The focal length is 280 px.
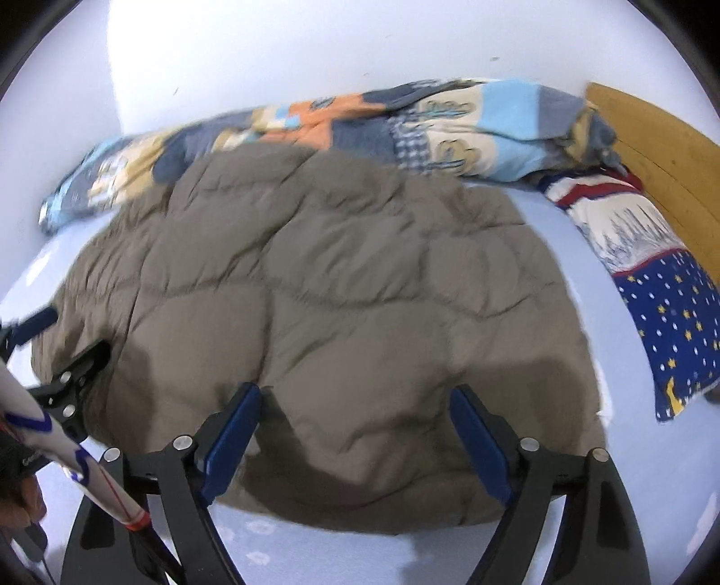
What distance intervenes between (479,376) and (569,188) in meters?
0.570

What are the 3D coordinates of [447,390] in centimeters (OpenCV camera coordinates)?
(4.9, 4.3, 13.9)

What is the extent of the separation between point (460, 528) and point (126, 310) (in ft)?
0.859

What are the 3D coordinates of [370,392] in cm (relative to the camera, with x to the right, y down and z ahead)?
(0.6, 3.8, 12.6)

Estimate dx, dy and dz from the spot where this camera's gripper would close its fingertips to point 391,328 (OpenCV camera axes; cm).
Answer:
(1.7, -2.7, 1.6)

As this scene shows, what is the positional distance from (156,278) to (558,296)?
26.9 cm

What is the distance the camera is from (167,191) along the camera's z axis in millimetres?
254

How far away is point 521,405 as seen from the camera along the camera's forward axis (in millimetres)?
124

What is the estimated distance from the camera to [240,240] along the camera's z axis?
0.149m

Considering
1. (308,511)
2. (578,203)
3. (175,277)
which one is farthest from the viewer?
(578,203)

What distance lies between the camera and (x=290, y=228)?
0.161 metres

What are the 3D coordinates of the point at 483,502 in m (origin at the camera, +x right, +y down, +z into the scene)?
(0.063, 0.095, 0.103)

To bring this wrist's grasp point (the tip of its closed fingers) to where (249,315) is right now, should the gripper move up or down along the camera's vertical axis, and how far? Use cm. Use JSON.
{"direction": "up", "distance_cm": 3.4}

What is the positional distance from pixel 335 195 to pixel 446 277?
103 millimetres

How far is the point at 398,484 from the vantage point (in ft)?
0.357

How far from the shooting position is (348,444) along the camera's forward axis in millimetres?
113

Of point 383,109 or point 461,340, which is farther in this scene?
point 383,109

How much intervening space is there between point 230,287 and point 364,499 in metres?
0.127

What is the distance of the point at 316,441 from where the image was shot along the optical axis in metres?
0.112

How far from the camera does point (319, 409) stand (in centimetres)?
11.9

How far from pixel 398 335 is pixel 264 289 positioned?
75mm

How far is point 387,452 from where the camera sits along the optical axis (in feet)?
0.377

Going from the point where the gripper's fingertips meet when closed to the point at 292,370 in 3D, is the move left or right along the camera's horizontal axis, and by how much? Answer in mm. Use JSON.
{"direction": "left", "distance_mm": 32}

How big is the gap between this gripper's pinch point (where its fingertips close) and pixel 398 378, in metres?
0.020

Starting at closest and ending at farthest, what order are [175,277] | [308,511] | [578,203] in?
[308,511] → [175,277] → [578,203]

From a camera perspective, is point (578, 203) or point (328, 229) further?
point (578, 203)

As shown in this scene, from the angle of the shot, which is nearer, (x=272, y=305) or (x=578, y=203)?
(x=272, y=305)
